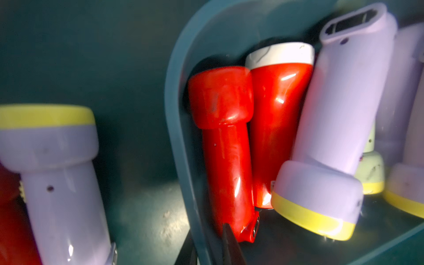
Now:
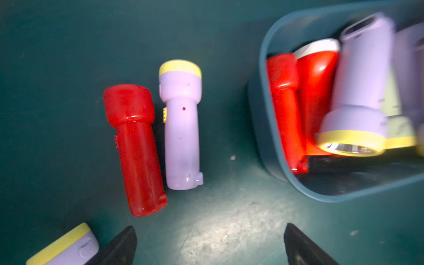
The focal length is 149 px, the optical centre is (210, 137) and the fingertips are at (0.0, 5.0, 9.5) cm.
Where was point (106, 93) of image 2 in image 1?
out of view
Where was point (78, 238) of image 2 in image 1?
out of view
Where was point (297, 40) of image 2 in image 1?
[257, 34]
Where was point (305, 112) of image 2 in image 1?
[257, 151]
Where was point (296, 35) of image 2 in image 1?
[254, 25]
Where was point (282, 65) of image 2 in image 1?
[222, 88]
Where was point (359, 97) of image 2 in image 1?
[331, 152]
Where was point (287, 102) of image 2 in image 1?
[229, 144]
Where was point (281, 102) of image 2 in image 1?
[221, 144]
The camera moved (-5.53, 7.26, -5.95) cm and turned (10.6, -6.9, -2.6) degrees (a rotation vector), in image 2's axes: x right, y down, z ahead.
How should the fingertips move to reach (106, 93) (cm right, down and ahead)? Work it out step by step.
In image 1: out of view, so can't triangulate
Depth ≈ 14.2 cm
Right of the camera ≈ -9.9 cm
Down from the camera ≈ -4.0 cm
From the fingertips = (right, down, depth) - fingertips = (-9.9, -4.0, 14.2) - (0.0, 5.0, 9.5) = (-9.9, -9.0, 4.7) cm
Between the fingers? no
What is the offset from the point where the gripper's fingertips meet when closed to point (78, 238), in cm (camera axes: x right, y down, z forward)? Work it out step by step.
In image 1: out of view, so can't triangulate
Depth ≈ 13.9 cm
Right of the camera ≈ -12.4 cm
Down from the camera ≈ 8.9 cm
From the fingertips = (right, down, depth) - fingertips = (-12.4, 8.9, 13.9) - (0.0, 5.0, 9.5) = (-12.4, 3.9, 4.4) cm
Between the fingers? no
